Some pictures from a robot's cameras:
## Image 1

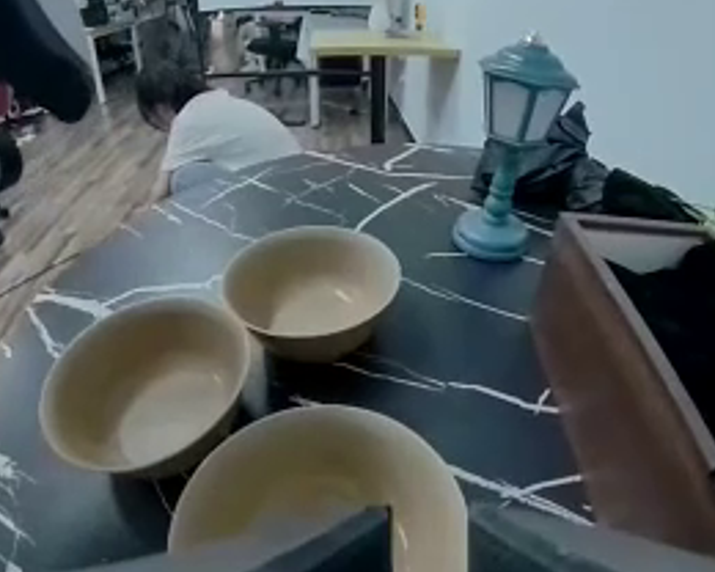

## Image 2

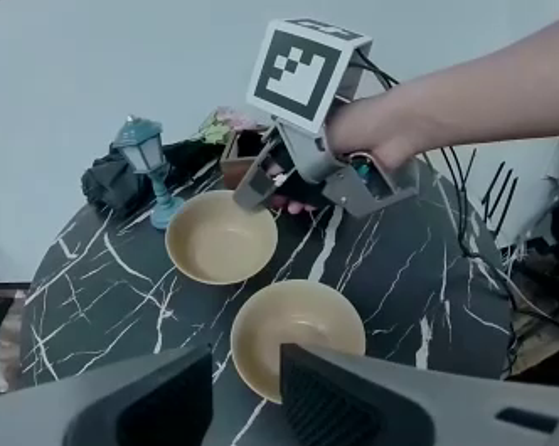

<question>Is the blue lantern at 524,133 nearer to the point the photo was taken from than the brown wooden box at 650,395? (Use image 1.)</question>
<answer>Nope</answer>
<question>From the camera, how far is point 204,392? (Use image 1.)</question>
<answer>Approximately 0.246 metres.</answer>
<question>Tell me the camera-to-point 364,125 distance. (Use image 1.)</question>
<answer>The camera is 2.860 metres from point 364,125.</answer>
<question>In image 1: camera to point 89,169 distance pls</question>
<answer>Roughly 2.414 metres from the viewpoint.</answer>
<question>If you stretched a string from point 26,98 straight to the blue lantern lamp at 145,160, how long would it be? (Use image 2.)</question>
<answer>About 0.678 metres apart.</answer>
